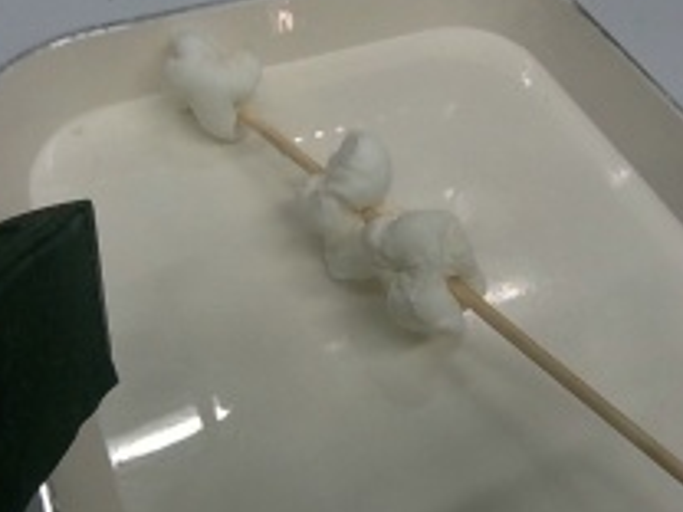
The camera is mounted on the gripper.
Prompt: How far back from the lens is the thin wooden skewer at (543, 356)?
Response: 5.4 in.

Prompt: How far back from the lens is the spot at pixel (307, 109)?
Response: 7.0 in.

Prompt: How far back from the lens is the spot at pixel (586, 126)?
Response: 7.2 in.

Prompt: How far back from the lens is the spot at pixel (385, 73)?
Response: 7.3 in.

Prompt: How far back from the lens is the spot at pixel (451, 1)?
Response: 7.6 in.

